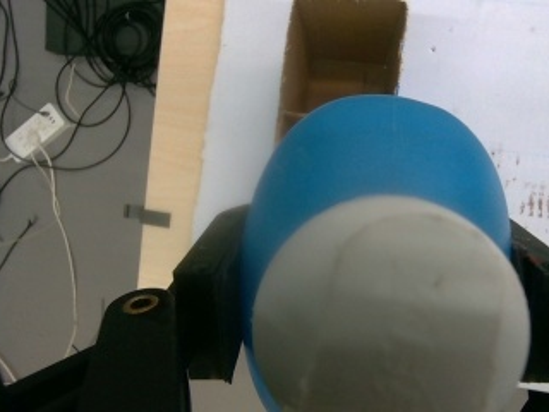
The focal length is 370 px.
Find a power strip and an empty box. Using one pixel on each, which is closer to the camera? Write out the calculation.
Power strip: pixel (35, 133), depth ≈ 122.7 cm
Empty box: pixel (345, 52), depth ≈ 44.4 cm
Comparison: 44.4 < 122.7
Closer: empty box
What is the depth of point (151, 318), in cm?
6.5
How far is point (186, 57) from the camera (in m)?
0.513
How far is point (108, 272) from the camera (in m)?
1.241
